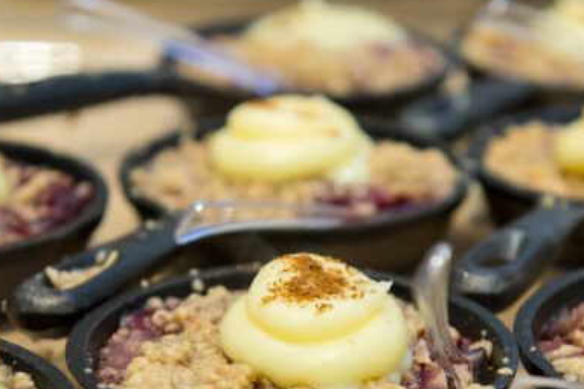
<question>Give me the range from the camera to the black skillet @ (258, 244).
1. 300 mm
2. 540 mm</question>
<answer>2.</answer>
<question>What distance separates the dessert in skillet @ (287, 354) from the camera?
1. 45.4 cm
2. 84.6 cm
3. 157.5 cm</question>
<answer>1.</answer>
